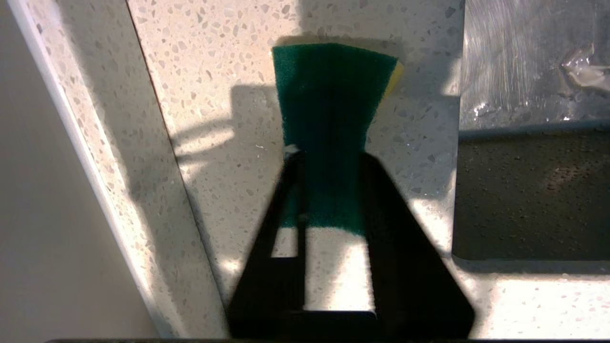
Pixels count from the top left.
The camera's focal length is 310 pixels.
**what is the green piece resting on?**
it's on a pale speckled counter.

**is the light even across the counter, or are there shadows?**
it's uneven, with bright sunny patches and dark shadows across the counter.

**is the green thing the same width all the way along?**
no, it's wider at the far end and narrows toward the middle.

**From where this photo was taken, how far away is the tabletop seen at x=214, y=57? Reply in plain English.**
16.5 centimeters.

